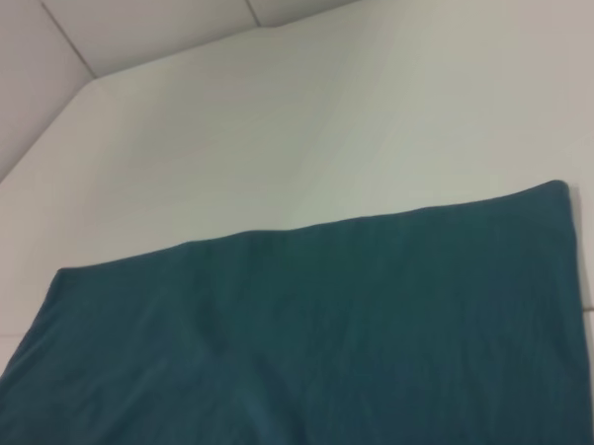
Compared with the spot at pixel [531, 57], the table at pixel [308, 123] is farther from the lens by 96 mm.
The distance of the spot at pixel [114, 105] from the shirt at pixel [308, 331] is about 688 mm.
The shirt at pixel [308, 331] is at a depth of 460 mm.
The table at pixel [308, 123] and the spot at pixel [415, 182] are 198 mm apart.
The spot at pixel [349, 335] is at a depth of 439 mm.
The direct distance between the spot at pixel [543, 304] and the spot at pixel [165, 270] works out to 359 mm.
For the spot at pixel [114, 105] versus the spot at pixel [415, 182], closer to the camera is the spot at pixel [415, 182].
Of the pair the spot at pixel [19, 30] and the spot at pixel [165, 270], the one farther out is the spot at pixel [19, 30].
